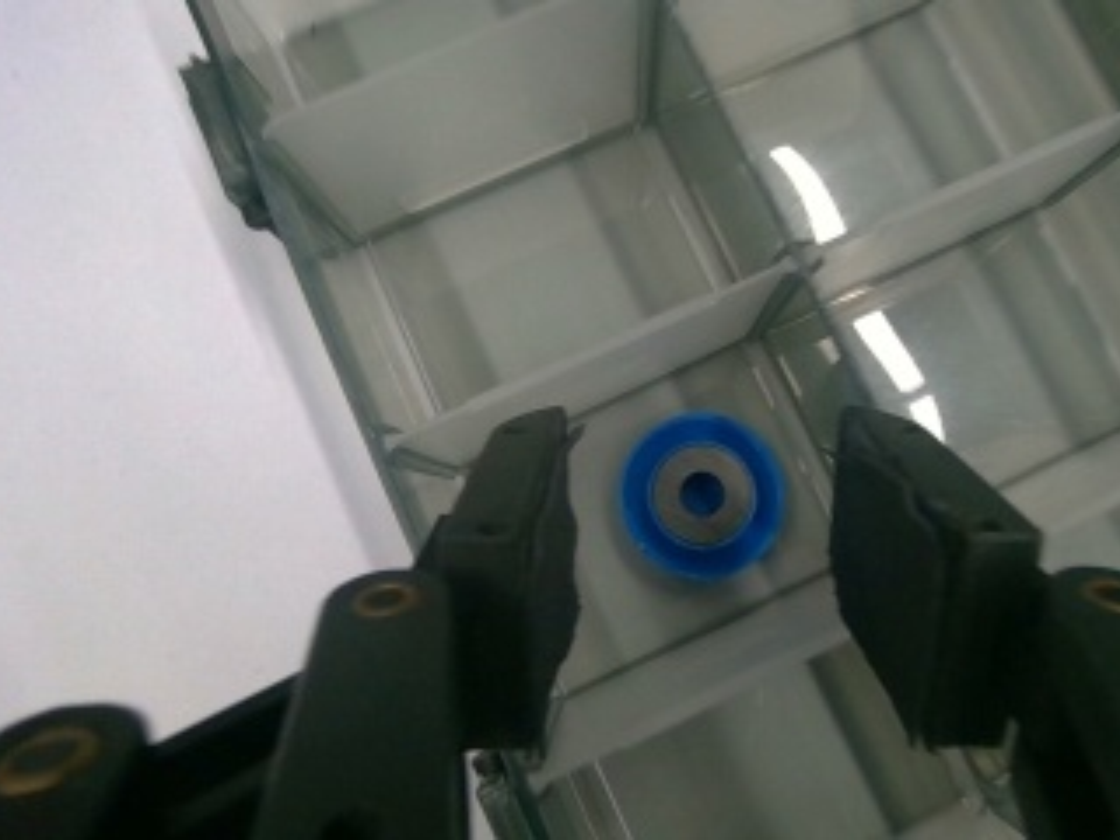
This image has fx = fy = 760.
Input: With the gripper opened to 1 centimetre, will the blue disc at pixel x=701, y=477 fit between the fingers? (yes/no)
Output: No
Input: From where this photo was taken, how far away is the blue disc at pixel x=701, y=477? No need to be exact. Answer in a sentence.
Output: The camera is 13 centimetres from the blue disc at pixel x=701, y=477.
